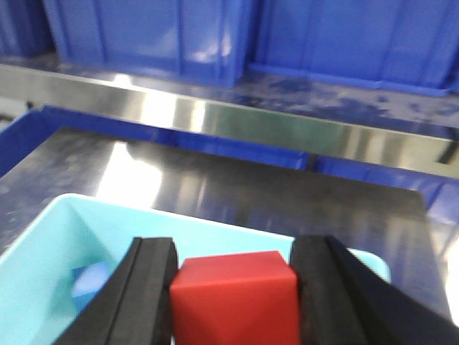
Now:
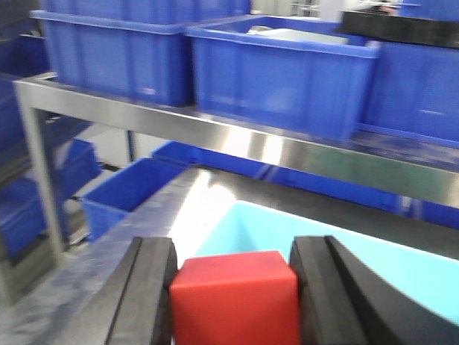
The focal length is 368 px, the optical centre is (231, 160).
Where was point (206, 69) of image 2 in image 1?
[56, 8]
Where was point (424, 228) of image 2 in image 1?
[310, 178]
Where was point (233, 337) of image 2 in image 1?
moved
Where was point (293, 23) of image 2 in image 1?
out of view
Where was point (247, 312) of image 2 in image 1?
moved
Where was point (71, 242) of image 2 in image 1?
out of view
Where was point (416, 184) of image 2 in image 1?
[299, 135]
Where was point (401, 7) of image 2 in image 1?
out of view
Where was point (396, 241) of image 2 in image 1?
[278, 198]
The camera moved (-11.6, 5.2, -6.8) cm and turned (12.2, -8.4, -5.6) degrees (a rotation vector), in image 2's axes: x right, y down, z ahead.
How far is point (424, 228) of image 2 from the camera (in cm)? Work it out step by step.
Match in image 1: (310, 178)
Lens distortion: small
With the camera's turn undone = (310, 178) rotated by (-12.2, 8.4, 5.6) degrees = (367, 272)
Parallax in x = 367 - 424 = -57 px
Pixels from centre = 367 - 231 = 136 px
Depth = (focal length * move right - pixels from centre * move ahead) / parallax = (368 * (-11.6) - 136 * (-6.8)) / (-57) = (-4268.8 - (-924.8)) / (-57) = -3344 / (-57) = 58.7 cm
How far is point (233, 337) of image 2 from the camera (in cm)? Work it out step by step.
Match in image 1: it moved, so can't triangulate
Depth by eye ~ 10.0 cm
